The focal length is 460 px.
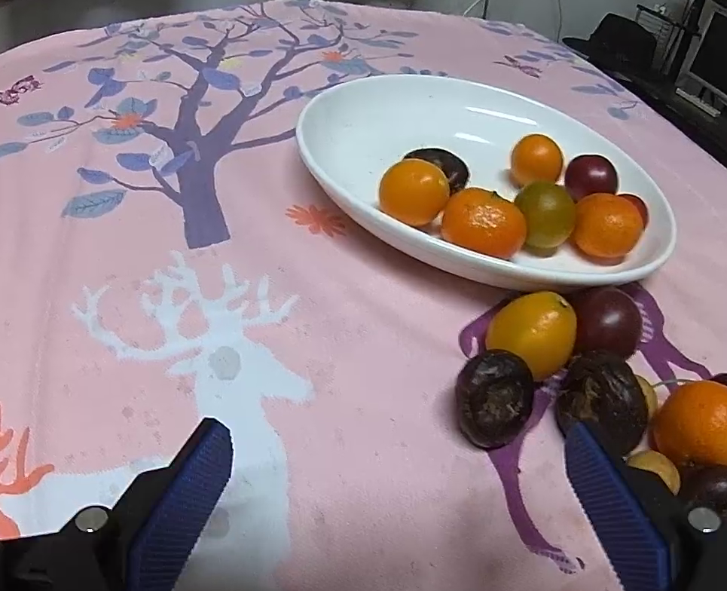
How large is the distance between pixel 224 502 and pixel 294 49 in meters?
0.451

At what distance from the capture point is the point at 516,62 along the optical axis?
555mm

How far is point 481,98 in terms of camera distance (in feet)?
1.215

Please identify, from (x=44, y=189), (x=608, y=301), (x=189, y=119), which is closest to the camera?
(x=608, y=301)

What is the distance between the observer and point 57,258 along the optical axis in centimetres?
21.1

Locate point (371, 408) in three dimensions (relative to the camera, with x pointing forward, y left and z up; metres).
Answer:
(0.180, -0.003, -0.045)

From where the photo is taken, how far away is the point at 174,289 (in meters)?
0.209

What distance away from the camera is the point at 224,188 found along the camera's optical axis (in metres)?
0.266

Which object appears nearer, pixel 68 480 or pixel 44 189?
pixel 68 480

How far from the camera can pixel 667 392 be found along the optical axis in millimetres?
198

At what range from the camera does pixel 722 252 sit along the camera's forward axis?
0.968 feet

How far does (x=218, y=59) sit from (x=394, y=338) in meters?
0.370

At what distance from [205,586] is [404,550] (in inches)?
2.68

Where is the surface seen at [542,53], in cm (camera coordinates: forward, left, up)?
(60.0, -26.5, 37.1)

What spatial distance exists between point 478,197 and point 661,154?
1.072ft

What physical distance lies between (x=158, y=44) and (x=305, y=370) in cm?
46.7

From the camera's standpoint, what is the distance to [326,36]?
1.624 feet

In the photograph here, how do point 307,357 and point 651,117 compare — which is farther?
point 651,117

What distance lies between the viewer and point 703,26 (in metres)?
1.068

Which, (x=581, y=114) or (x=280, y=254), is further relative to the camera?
(x=581, y=114)

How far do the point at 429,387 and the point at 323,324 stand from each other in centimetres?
5.4

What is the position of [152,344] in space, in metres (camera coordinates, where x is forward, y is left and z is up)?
(0.187, 0.092, -0.021)

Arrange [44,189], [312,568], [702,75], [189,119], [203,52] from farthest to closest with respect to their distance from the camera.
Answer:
[702,75] > [203,52] > [189,119] > [44,189] > [312,568]
